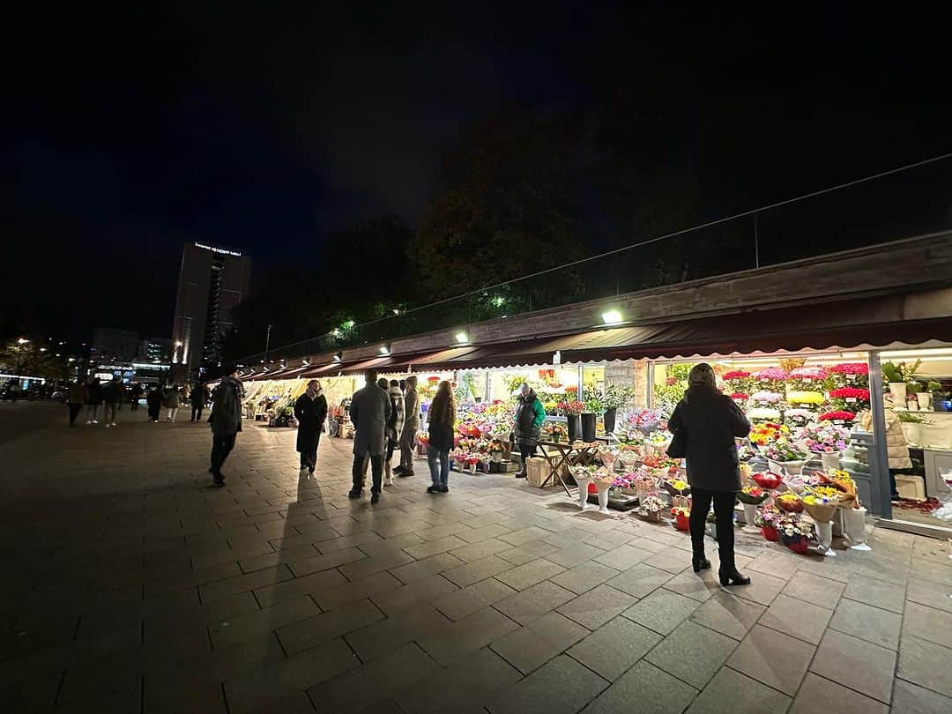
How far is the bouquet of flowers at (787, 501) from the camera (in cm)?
450.4
